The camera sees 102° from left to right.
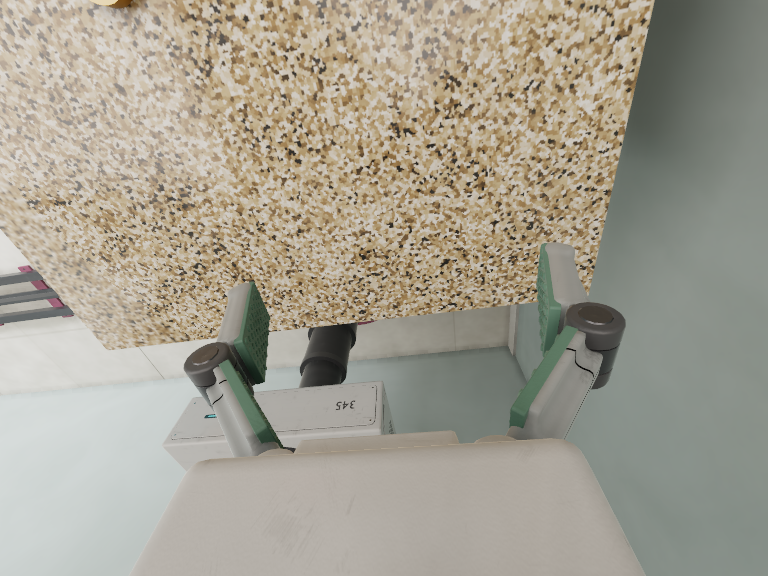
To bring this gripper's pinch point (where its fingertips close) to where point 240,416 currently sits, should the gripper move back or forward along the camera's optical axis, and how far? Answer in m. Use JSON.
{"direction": "back", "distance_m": 0.070}

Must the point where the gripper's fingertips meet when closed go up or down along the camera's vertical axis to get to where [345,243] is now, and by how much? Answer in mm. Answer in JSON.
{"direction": "up", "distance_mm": 55}

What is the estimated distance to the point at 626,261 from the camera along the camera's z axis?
68.0 centimetres

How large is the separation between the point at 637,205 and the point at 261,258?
0.716 metres

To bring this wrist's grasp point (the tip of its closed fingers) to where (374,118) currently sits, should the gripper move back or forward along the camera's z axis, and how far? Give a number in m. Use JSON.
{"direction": "forward", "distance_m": 0.165}

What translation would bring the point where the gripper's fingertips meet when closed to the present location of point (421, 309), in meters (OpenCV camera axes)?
(0.050, 0.034, 0.297)

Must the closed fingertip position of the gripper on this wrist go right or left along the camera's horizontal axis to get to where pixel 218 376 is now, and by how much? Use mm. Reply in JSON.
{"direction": "left", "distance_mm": 60}

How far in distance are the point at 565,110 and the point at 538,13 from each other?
0.288 ft

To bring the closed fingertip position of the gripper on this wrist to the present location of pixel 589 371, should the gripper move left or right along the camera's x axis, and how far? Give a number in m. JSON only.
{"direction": "right", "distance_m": 0.054}

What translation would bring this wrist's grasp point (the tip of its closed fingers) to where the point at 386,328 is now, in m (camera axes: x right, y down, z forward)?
(0.009, 0.220, 1.517)

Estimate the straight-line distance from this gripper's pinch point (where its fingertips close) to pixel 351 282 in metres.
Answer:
0.280

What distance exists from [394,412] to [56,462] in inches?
67.71

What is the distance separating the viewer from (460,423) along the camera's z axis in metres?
1.381

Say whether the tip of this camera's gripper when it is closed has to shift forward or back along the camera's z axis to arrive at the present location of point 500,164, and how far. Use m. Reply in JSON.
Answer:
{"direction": "forward", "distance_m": 0.186}

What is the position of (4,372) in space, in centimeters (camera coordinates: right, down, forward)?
(-239.3, 53.3, 196.8)

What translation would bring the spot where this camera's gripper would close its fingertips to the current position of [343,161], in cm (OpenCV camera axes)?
(-5.0, -13.9, 18.9)

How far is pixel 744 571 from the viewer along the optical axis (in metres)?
0.493

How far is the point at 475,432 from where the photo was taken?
4.381ft

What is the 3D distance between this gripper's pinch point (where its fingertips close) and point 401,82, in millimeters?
248

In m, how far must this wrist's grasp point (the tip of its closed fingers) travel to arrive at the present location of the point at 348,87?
0.251
